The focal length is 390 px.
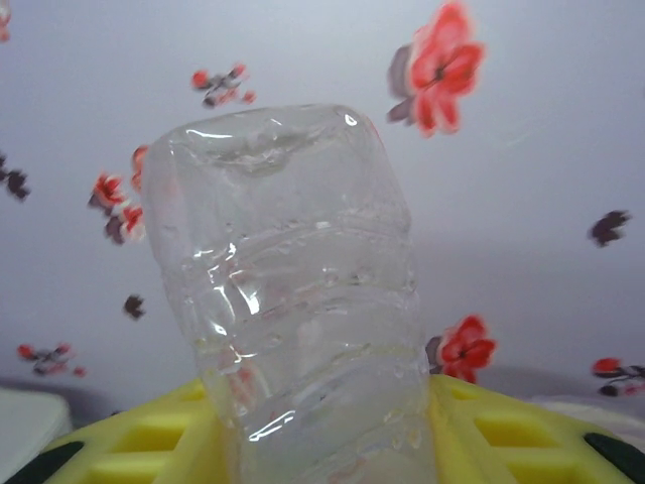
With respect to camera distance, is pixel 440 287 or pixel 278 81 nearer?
pixel 278 81

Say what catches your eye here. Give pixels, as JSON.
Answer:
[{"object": "crushed bottle", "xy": [293, 304]}]

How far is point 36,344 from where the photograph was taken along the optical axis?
0.615m

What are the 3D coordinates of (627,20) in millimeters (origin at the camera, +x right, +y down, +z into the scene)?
(264, -194, 341)

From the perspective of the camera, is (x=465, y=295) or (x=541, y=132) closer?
(x=541, y=132)

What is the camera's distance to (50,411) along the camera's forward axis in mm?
536

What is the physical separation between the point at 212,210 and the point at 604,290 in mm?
459

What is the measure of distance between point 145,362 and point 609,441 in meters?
0.641

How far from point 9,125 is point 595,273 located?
0.711 m

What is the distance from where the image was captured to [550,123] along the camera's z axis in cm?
38.2

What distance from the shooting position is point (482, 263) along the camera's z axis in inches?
17.80

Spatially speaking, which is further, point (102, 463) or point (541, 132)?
point (541, 132)

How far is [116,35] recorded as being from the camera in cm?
41.2

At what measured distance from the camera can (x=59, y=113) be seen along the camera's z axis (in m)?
0.457

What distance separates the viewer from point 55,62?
43.4 cm

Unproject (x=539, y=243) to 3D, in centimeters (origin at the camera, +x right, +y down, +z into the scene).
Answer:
(23.8, 0.1, 43.2)

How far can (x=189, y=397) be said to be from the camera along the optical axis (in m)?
0.081

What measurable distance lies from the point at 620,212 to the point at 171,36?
502mm
